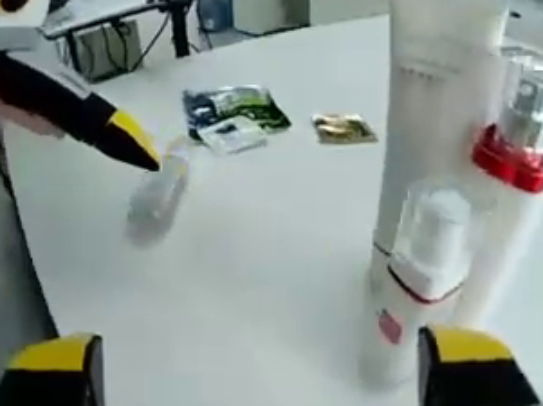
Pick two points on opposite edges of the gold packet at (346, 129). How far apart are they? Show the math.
Physical size ~ 6.6 cm
Endpoints: (316, 129), (372, 129)
Apparent size = 372 - 316 = 56 px
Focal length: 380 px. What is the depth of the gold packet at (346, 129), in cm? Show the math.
Distance from the camera = focal length * physical size / apparent size = 380 * 6.6 / 56 = 44.8 cm
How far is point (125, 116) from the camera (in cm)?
24.8
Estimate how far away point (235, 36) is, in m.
3.745
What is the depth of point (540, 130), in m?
0.118
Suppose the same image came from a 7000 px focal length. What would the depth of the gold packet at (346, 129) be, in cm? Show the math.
Distance from the camera = focal length * physical size / apparent size = 7000 * 6.6 / 56 = 825.0 cm
